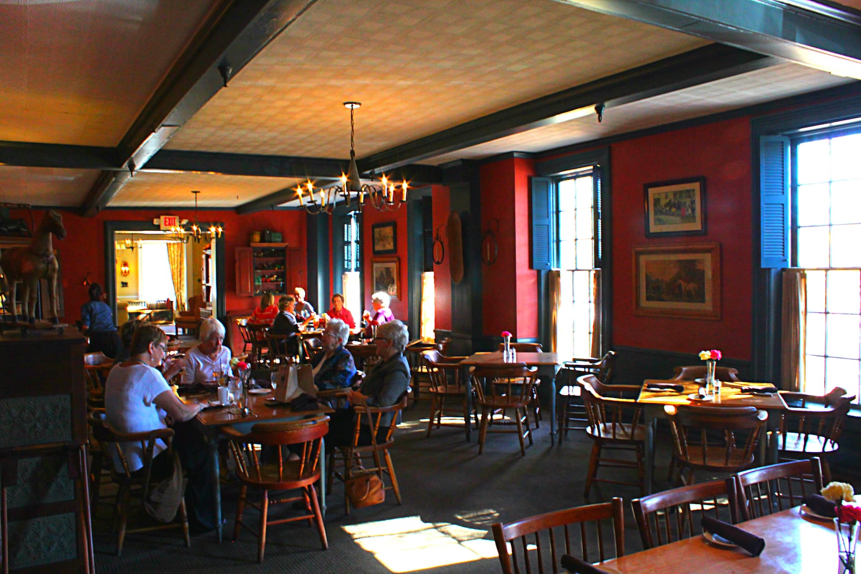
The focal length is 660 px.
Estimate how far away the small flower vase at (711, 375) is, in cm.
501.6
